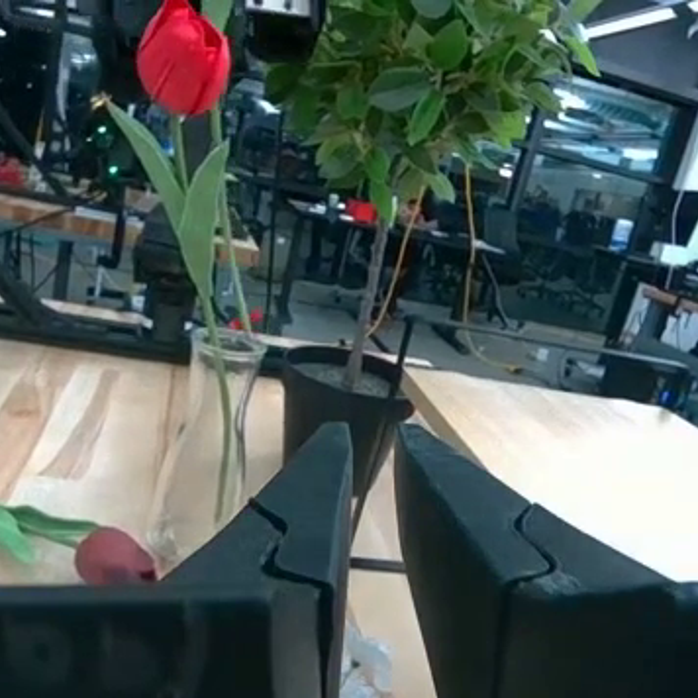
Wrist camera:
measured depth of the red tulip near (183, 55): 277 mm
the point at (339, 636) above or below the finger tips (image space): below
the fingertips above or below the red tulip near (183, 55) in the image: below
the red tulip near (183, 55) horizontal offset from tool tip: left by 73 mm
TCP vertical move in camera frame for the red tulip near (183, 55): up
